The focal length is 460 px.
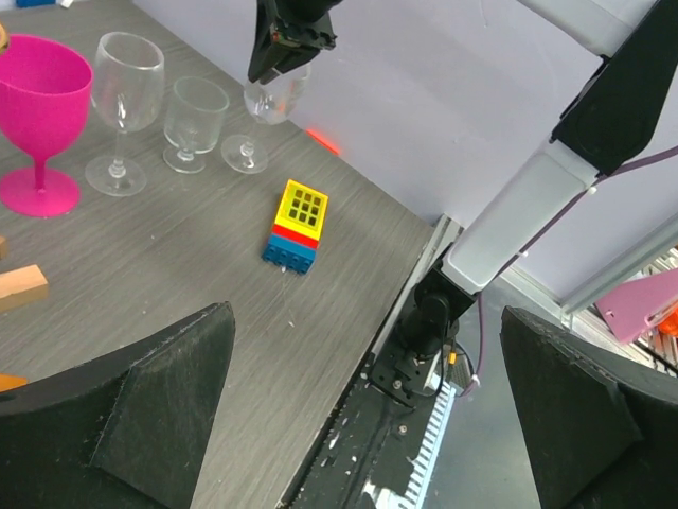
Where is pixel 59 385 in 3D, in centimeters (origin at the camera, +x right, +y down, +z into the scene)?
(-5.0, 2.4, 8.6)

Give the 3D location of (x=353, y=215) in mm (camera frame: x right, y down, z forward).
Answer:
(25, -63, 746)

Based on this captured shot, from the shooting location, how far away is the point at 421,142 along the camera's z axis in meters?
0.793

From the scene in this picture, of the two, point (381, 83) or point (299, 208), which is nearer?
point (299, 208)

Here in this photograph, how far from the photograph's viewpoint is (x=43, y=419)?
0.067 m

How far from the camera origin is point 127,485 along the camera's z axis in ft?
0.290

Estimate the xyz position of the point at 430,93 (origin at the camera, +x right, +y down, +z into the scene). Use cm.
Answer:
(15.1, -26.2, 73.6)

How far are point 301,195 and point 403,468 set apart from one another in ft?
1.259

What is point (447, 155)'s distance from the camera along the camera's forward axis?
78.6cm

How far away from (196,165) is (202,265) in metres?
0.174

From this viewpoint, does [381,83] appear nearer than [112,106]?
No

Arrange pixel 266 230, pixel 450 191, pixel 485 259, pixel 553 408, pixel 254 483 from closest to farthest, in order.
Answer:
pixel 553 408
pixel 254 483
pixel 485 259
pixel 266 230
pixel 450 191

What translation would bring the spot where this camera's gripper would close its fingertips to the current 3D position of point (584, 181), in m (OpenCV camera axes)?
(0.207, -0.082, 0.235)

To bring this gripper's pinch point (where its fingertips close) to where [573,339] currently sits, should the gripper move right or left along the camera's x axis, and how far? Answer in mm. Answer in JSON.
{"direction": "right", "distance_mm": 47}

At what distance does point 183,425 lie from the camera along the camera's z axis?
0.112m

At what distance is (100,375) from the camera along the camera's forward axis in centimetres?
9.0

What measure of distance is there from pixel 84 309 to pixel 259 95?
315 millimetres

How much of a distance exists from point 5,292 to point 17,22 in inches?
18.82

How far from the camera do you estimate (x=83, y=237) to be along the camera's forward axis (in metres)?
0.524

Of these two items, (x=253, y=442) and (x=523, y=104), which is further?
(x=523, y=104)

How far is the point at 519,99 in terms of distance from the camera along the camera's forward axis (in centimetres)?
68.3

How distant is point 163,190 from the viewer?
61.3 centimetres

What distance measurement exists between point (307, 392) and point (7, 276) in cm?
31.2

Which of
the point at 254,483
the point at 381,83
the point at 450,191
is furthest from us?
the point at 450,191

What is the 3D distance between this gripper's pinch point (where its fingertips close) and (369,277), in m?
0.527

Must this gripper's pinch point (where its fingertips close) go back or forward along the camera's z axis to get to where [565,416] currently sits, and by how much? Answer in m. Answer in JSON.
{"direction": "back", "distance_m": 0.053}
